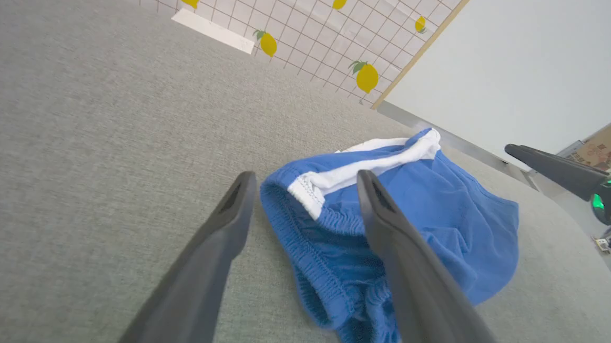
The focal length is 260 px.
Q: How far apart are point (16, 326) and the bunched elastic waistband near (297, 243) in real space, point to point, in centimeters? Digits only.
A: 12.9
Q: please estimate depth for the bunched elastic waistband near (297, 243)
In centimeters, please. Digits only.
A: 15.2
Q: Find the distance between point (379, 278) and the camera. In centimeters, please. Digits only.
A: 14.4
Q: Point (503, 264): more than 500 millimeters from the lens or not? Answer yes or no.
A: no
